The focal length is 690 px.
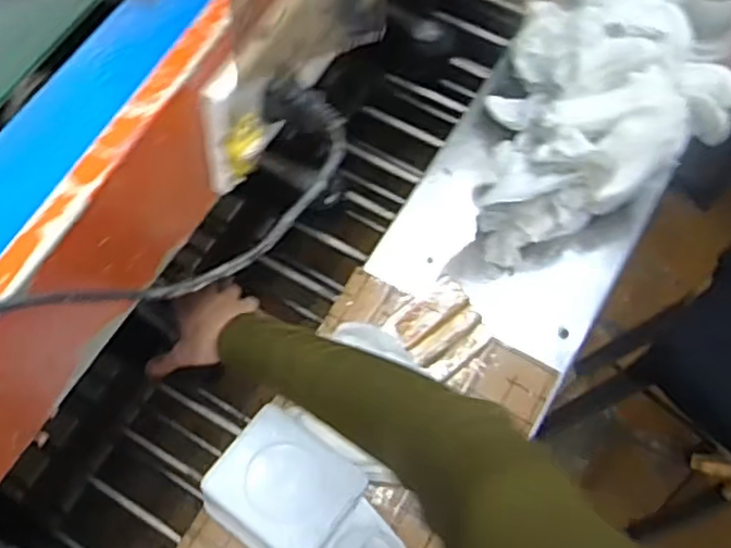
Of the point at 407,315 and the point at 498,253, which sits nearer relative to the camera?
the point at 407,315

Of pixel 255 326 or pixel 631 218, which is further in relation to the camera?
pixel 631 218

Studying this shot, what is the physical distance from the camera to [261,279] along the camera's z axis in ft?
3.787

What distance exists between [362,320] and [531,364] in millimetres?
180

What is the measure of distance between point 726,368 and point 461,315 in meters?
0.539

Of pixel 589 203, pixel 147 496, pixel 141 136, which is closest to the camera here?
pixel 141 136

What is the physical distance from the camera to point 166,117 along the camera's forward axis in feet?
0.869

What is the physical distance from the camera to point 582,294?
0.806 m

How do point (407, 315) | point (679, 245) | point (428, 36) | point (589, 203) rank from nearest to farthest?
point (407, 315) → point (589, 203) → point (428, 36) → point (679, 245)

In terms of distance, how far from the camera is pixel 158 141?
0.264 meters

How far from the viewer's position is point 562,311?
80.1cm

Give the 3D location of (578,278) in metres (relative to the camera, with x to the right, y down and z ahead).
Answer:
(0.225, 0.010, 0.812)

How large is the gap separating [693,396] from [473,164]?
0.525 m

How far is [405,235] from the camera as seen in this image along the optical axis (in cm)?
82.0

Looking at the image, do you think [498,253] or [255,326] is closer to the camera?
[255,326]

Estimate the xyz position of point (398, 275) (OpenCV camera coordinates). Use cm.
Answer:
(3.2, 0.4, 78.4)

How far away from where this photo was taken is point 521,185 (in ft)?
2.479

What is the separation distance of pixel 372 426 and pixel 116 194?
25.2cm

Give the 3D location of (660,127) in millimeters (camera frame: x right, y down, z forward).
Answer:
(289, -142, 785)

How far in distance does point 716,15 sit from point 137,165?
874 mm

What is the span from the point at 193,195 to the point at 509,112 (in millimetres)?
605

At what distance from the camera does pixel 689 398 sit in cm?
111.1

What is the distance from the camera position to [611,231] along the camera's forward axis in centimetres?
82.9
